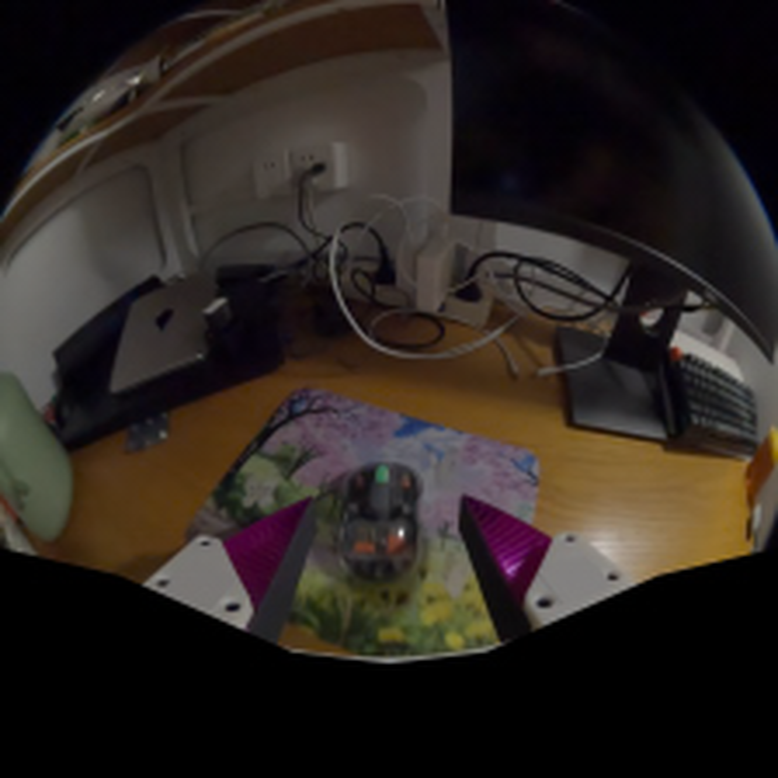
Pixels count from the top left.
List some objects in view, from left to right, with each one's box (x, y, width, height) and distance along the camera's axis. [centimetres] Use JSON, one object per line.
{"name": "silver laptop", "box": [111, 274, 104, 118], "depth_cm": 33.6}
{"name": "floral mouse pad", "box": [188, 389, 350, 271], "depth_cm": 28.0}
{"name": "white wall socket", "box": [254, 149, 38, 49], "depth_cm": 39.7}
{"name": "white wall socket", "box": [288, 142, 63, 49], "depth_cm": 39.1}

